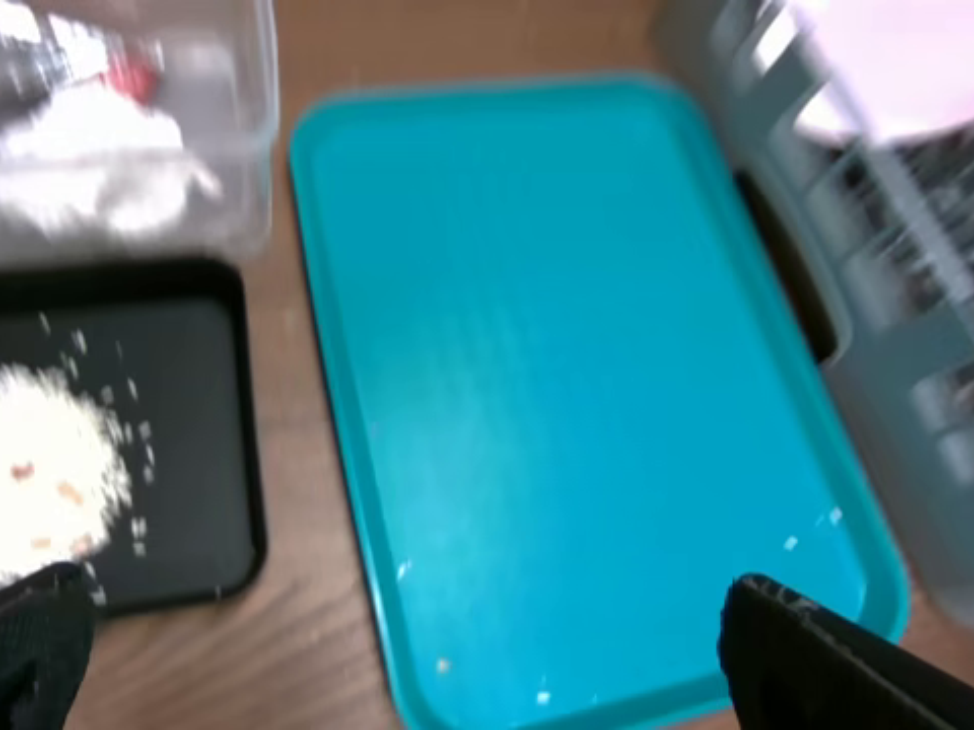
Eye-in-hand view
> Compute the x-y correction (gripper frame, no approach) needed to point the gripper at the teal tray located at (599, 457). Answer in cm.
right: 11.2 cm; down: 14.7 cm
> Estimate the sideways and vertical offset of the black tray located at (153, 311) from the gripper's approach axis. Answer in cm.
left: 14.9 cm; down: 6.7 cm
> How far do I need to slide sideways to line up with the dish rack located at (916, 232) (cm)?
right: 28.3 cm
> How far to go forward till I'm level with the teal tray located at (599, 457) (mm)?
255 mm
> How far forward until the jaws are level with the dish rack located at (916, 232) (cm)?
29.1 cm
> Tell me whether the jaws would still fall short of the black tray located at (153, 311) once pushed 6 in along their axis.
yep
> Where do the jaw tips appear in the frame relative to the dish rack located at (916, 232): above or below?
below
